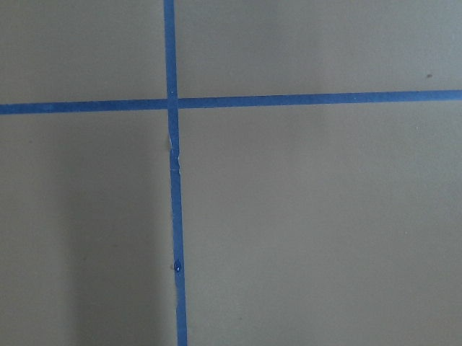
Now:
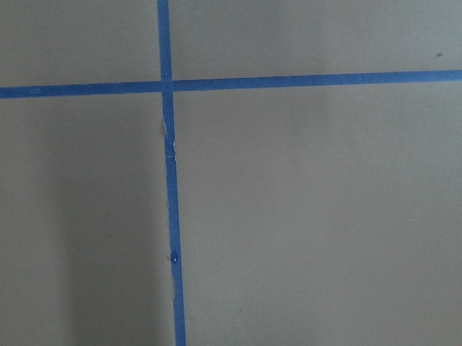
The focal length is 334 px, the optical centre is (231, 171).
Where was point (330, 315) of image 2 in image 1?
[328, 324]
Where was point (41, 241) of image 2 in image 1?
[50, 250]
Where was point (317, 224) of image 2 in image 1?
[315, 235]
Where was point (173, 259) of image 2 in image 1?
[176, 269]
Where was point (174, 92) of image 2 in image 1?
[179, 109]
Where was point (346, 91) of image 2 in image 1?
[342, 110]
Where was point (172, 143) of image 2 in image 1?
[177, 157]
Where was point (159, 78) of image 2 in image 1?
[166, 96]
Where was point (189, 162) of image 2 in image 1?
[193, 175]
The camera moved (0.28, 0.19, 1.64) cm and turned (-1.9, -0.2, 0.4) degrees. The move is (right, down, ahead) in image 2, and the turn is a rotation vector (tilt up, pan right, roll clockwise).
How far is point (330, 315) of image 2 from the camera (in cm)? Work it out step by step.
Match in image 1: (328, 324)
Lens distortion: small
With the camera's turn undone = (328, 324) rotated by (1.9, 0.2, -0.4) degrees = (329, 310)
Parallax in y = 310 − 315 = -5 px, too small to triangulate
Depth ≈ 33.1 cm
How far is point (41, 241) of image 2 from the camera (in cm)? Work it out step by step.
Match in image 1: (50, 250)
Lens distortion: small
With the camera's turn undone = (50, 250) rotated by (1.9, 0.2, -0.4) degrees = (53, 239)
Parallax in x = 53 − 41 = 12 px
Pixels from centre = 53 − 231 = -178 px
Depth = (focal length × move right − pixels from centre × move ahead) ÷ parallax = (334 × 0.28 − (-178) × 1.64) ÷ 12 = (93.52 − (-291.92)) ÷ 12 = 385.44 ÷ 12 = 32.1 cm
